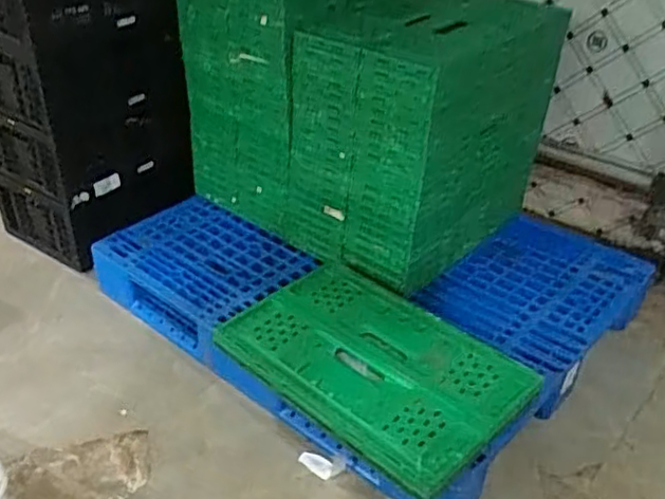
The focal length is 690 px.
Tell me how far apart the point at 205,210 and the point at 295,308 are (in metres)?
0.568

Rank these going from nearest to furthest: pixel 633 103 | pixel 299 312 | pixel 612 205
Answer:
pixel 299 312 → pixel 633 103 → pixel 612 205

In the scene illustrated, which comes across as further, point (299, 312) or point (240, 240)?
point (240, 240)

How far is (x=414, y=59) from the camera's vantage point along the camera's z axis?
145.8cm

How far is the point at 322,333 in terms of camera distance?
1.558m

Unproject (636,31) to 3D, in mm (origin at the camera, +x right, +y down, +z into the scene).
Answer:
(713, -514, 1741)

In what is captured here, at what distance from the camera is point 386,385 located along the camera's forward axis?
1.414 meters

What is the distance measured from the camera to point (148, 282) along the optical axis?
1835 mm

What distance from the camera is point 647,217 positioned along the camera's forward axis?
6.524 ft

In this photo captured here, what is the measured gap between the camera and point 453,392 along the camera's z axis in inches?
55.47

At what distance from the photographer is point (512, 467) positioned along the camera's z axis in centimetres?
148.7

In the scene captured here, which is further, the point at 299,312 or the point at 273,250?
the point at 273,250

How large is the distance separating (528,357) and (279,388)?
56.0cm

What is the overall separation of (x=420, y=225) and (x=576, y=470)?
62.4cm

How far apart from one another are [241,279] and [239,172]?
36.1 centimetres

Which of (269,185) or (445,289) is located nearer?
(445,289)

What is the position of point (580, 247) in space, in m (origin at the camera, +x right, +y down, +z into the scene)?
(0.644, -0.003, 1.892)

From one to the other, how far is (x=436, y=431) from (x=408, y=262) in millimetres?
481

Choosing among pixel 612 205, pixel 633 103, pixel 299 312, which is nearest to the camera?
pixel 299 312

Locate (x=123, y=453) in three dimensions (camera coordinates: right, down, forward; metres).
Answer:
(-0.471, 0.459, 1.513)

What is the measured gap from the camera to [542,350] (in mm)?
1613

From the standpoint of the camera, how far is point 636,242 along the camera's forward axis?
2.022 m

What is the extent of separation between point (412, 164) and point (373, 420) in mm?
572
